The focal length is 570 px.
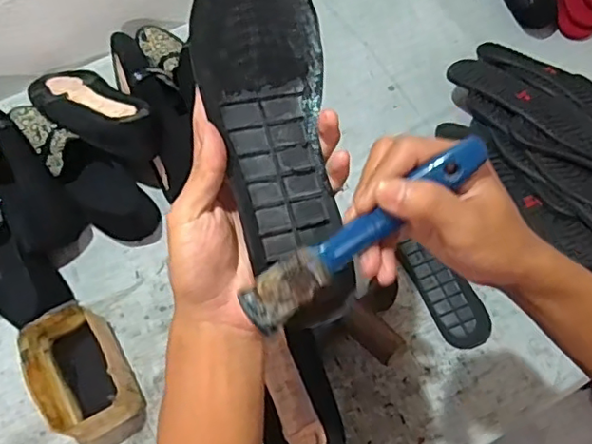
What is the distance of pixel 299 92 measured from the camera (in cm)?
35.7

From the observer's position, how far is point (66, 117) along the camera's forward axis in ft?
2.393

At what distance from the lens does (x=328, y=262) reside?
320mm

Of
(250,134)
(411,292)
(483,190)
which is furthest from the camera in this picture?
(411,292)

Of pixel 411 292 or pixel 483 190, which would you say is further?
pixel 411 292

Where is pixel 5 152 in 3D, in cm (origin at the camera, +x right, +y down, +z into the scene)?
(-33.4, -8.3, 72.8)

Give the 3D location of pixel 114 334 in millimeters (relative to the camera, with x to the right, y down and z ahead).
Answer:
(-195, 123, 673)

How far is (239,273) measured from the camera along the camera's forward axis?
1.129 ft

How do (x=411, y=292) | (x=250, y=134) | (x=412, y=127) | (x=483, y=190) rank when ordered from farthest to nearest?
(x=412, y=127) > (x=411, y=292) > (x=250, y=134) > (x=483, y=190)

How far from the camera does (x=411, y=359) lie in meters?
0.619

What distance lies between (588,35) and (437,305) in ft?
1.512

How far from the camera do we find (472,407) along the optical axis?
0.589 metres

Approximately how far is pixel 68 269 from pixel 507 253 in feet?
1.853

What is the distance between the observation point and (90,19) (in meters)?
0.793

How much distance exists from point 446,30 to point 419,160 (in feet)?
1.857

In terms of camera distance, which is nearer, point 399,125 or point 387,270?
point 387,270

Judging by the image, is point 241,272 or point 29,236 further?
point 29,236

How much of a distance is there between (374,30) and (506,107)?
26.2cm

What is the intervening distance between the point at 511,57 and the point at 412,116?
15.9 cm

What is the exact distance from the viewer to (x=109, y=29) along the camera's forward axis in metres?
0.813

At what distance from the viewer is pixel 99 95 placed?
724 millimetres

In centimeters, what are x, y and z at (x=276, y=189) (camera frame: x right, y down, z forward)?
(-1.0, -2.0, 34.7)

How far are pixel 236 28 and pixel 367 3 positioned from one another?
1.766ft
